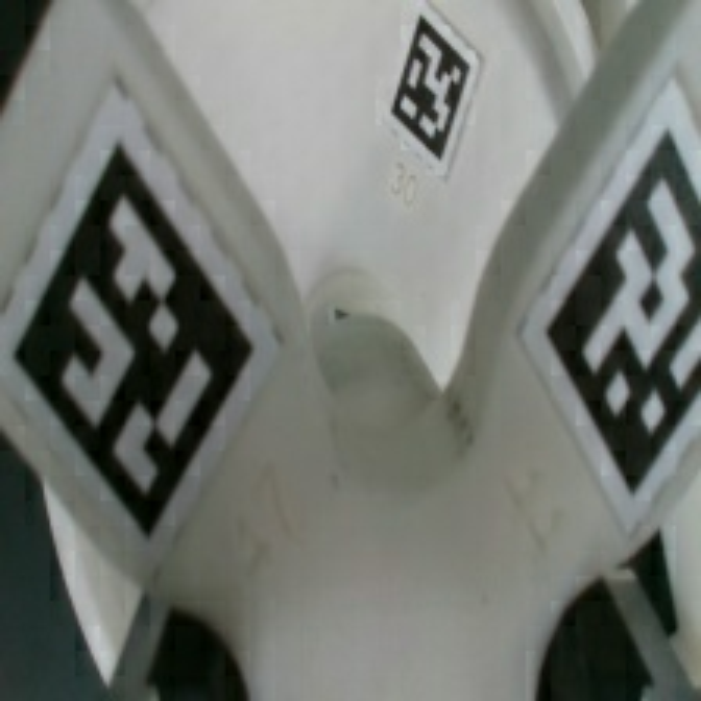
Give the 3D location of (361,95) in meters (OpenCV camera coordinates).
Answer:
(0.002, -0.047, 0.165)

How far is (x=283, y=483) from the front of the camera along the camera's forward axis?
6.3 cm

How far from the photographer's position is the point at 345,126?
0.166 m

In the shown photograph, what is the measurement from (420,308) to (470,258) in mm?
20

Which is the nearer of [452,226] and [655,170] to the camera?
[655,170]

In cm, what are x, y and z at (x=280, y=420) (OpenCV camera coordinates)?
(-0.9, 0.5, 6.1)

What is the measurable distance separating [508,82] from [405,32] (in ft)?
0.121

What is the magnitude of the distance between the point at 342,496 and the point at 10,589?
172mm

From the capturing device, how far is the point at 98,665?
0.547 ft

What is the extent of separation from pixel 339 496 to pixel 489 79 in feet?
0.427

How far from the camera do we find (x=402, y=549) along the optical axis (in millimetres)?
66

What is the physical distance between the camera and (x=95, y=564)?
6.54 inches

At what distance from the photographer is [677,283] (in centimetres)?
6.0

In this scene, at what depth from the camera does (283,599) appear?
6.6 cm

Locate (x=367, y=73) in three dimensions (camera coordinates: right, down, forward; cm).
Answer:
(0.4, -5.1, 16.5)

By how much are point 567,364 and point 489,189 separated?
0.386ft

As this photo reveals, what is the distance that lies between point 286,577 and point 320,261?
110 mm

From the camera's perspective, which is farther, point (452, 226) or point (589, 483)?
point (452, 226)

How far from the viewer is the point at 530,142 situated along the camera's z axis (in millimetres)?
172

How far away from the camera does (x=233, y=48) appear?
0.160m
